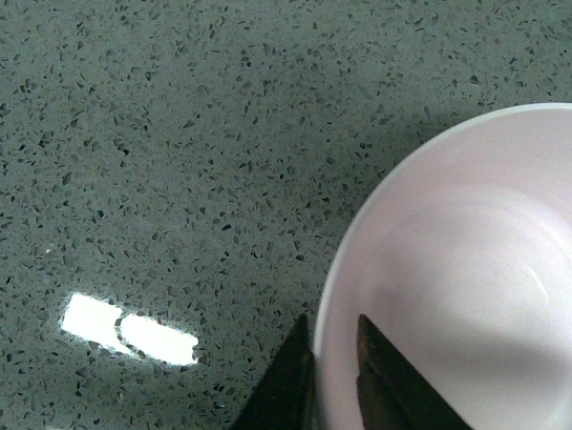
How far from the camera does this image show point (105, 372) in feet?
0.387

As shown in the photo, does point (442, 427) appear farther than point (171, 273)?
No

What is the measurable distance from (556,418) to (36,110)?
187 mm

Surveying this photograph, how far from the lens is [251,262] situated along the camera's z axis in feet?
0.413

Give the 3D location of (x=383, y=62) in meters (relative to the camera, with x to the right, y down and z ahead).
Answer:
(0.032, -0.050, 0.139)

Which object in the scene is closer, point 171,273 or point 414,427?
point 414,427

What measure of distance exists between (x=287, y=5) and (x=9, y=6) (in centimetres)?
8.6

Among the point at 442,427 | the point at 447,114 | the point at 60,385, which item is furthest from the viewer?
the point at 447,114

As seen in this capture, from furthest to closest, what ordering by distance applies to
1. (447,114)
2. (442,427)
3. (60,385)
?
(447,114), (60,385), (442,427)

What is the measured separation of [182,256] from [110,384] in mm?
42

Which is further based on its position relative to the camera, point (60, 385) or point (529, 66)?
point (529, 66)

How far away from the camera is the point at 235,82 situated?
13.3cm

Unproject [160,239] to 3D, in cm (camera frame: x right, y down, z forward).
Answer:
(-3.7, 0.7, 12.4)

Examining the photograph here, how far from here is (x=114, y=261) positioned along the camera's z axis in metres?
0.122

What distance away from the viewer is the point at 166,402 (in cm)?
11.8

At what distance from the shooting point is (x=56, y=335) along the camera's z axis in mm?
118

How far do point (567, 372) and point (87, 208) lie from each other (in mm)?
158

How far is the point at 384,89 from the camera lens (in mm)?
137

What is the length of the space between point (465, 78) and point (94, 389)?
0.495ft

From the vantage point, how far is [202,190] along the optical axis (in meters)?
0.128

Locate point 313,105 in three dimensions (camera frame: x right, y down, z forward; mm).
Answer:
(9, -35, 135)

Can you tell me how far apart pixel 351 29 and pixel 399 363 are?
0.108 meters

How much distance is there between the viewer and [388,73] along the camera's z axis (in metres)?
0.138
